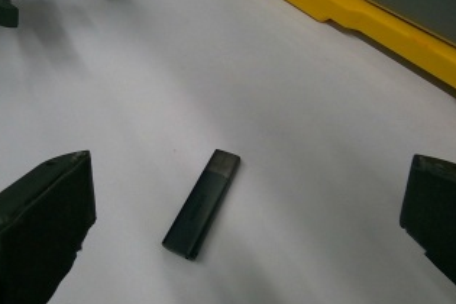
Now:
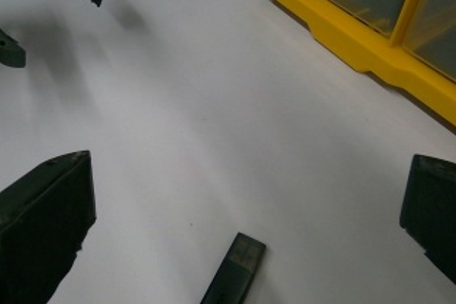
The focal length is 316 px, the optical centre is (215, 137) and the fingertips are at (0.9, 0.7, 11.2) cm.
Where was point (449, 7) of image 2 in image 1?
out of view
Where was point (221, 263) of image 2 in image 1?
[200, 176]
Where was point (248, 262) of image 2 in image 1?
[224, 170]
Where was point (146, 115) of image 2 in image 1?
[131, 70]
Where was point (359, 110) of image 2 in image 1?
[321, 52]
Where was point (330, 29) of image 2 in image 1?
out of view
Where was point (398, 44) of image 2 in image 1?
out of view
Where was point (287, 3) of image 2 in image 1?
out of view
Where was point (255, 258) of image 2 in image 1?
[231, 166]
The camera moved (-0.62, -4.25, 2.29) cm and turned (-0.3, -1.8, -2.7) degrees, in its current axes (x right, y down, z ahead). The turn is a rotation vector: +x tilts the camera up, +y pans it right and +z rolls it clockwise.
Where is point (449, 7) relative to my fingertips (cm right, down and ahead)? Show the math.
Same point in image 1: out of view, so can't triangulate
Depth by eye ≈ 16.3 cm
Right of the camera ≈ 12.2 cm
Down from the camera ≈ -6.8 cm
From the fingertips = (right, down, depth) − fingertips = (12.2, -6.8, 16.3) − (0.9, 0.7, 11.2) = (11.3, -7.5, 5.1) cm
Between the fingers? no
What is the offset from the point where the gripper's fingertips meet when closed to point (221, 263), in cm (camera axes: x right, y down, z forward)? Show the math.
Same point in image 1: (200, 176)
Lens distortion: small
Without the rotation = (200, 176) rotated by (0.3, 1.8, 2.7) degrees = (208, 174)
Disparity in y = 174 − 263 = -89 px
Pixels from centre = 174 − 137 = 37 px
Depth = (focal length × move down − pixels from centre × move ahead) ÷ disparity = (316 × (-4.25) − 37 × 2.29) ÷ (-89) = (-1343 − 84.73) ÷ (-89) = -1427.73 ÷ (-89) = 16.0 cm
Right of the camera = (x − centre x) × depth ÷ focal length = (221 − 215) × 16.0 ÷ 316 = 0.3 cm
Down from the camera = (y − centre y) × depth ÷ focal length = (263 − 137) × 16.0 ÷ 316 = 6.4 cm
From the fingertips = (right, down, depth) − fingertips = (0.3, 6.4, 16.0) − (0.9, 0.7, 11.2) = (-0.6, 5.7, 4.8) cm
Between the fingers? no
